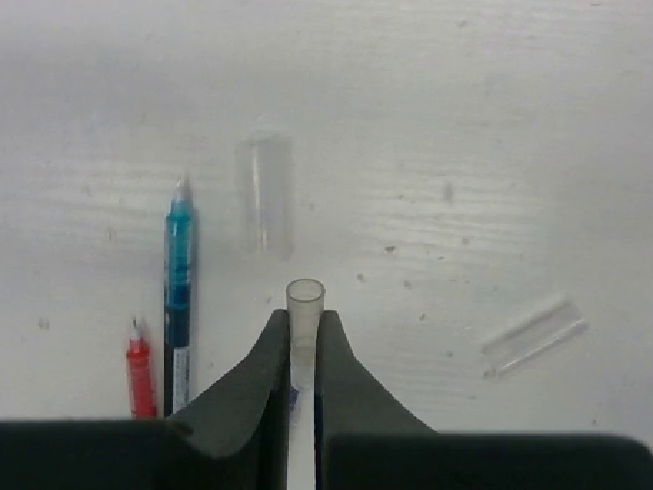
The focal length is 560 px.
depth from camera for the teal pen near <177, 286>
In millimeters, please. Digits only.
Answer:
203
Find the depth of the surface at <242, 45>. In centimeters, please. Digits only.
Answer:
18.4
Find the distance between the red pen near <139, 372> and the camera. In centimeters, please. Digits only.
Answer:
21.5
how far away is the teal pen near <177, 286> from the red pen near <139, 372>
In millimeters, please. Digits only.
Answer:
41
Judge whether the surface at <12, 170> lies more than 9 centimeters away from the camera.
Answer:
Yes.
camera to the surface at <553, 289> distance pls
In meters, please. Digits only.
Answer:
0.214
